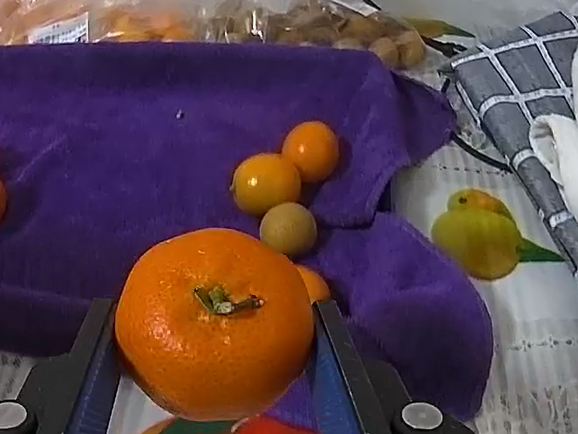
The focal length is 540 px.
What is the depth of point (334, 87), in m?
0.331
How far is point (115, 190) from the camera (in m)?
0.303
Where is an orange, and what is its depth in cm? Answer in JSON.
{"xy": [214, 325], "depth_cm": 9.7}
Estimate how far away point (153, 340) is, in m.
0.098
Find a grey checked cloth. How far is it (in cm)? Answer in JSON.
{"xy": [515, 69], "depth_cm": 29.7}
